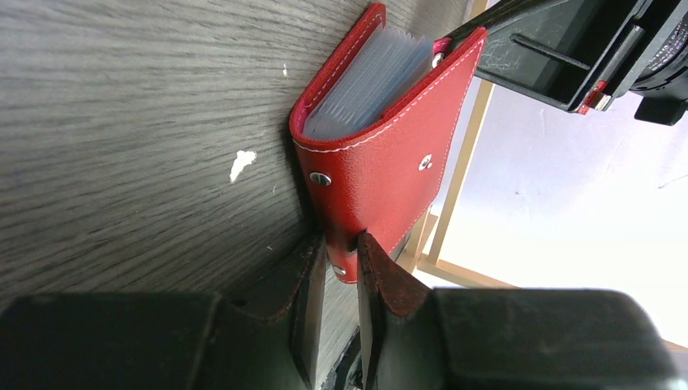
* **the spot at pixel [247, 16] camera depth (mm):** 75
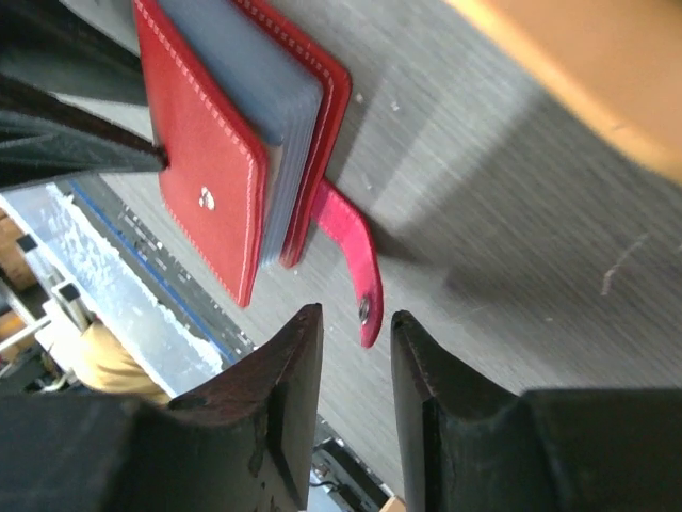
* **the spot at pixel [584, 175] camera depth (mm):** 93
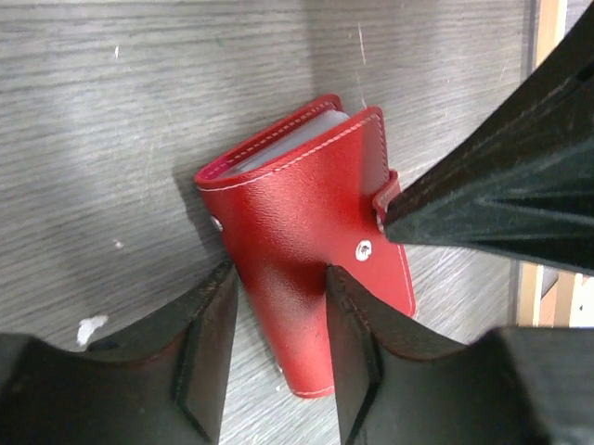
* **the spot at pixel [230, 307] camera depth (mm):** 130
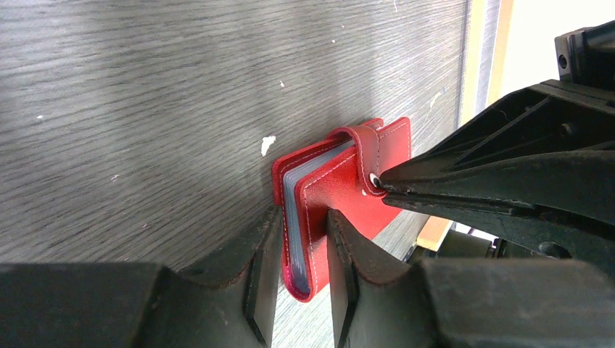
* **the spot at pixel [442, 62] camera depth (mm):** 307
